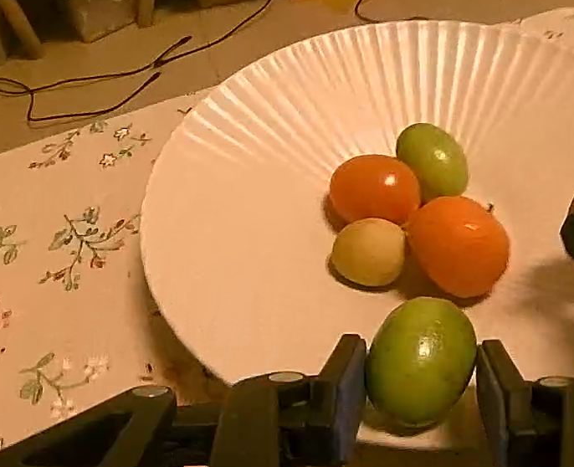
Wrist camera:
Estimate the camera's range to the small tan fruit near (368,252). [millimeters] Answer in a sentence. In this image, the depth of the small tan fruit near (368,252) is roughly 217 mm.
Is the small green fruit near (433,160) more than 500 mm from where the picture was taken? No
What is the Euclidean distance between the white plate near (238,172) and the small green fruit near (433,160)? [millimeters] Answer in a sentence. The direct distance between the white plate near (238,172) and the small green fruit near (433,160) works out to 78 mm.
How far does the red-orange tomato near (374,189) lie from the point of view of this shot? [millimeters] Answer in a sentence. The estimated depth of the red-orange tomato near (374,189) from the camera is 231 mm.
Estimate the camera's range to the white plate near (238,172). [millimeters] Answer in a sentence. Looking through the camera, the white plate near (238,172) is about 251 mm away.
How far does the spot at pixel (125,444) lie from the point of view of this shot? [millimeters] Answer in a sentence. The distance between the lens and the spot at pixel (125,444) is 85 mm.
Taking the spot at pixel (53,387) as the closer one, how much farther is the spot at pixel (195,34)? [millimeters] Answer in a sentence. The spot at pixel (195,34) sits deeper in the scene than the spot at pixel (53,387), by 854 mm.
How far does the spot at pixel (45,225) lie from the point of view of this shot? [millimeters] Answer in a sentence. The spot at pixel (45,225) is at a depth of 282 mm.
